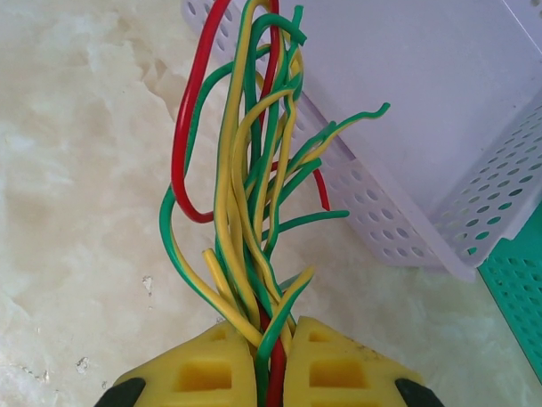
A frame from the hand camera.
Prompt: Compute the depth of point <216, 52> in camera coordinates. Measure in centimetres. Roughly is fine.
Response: ~24 centimetres.

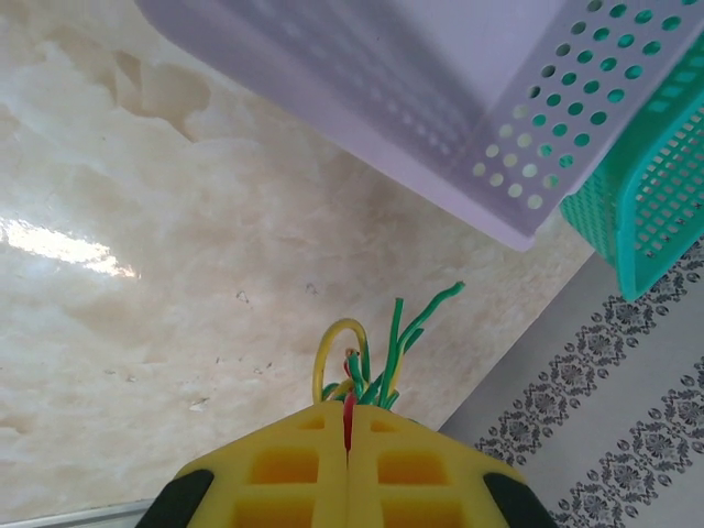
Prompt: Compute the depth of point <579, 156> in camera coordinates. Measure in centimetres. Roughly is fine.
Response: ~25 centimetres.

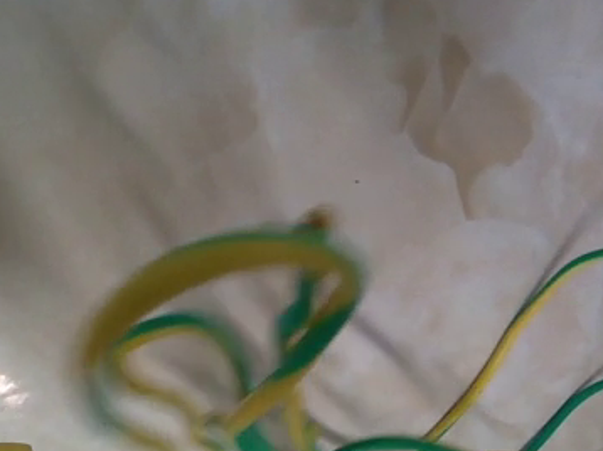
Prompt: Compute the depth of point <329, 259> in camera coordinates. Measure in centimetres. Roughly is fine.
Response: ~15 centimetres.

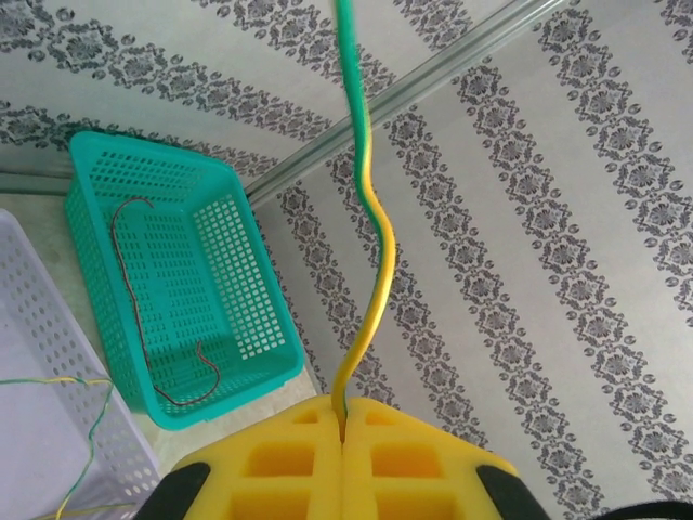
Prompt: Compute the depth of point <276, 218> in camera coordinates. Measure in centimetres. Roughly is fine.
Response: ~89 centimetres.

